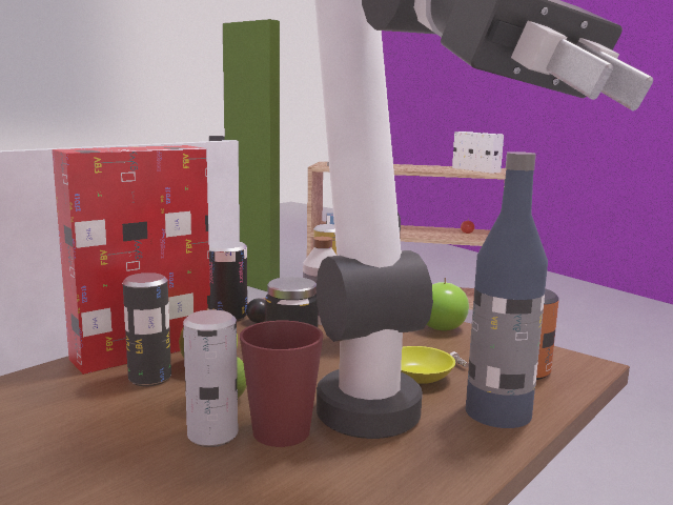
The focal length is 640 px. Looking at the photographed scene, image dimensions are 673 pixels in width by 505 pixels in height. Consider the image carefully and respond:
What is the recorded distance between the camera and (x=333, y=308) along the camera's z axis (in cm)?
68.4

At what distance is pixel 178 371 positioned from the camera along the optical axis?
84.2 cm

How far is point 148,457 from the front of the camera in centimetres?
64.4

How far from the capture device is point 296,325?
2.325ft

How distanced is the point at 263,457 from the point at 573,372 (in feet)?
1.485

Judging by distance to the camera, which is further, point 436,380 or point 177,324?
point 177,324

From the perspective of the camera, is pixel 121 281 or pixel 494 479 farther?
pixel 121 281

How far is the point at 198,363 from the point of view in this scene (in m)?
0.639

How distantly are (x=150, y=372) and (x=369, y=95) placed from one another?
16.74 inches

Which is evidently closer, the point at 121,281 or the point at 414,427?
the point at 414,427

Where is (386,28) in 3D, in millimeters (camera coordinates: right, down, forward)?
(45, -200, 574)

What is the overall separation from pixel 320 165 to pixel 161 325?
2.073 metres

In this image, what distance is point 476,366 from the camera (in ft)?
2.364

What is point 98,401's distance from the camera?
2.484 ft

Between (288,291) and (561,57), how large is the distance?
0.549 m

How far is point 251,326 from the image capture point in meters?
0.692

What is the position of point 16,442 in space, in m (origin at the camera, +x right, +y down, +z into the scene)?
(-0.331, 0.197, 0.665)

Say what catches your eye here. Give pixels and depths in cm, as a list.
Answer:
- can (228,277): 100.7 cm
- bowl (426,363): 86.9 cm
- ball (257,310): 100.9 cm
- bottle (508,307): 68.4 cm
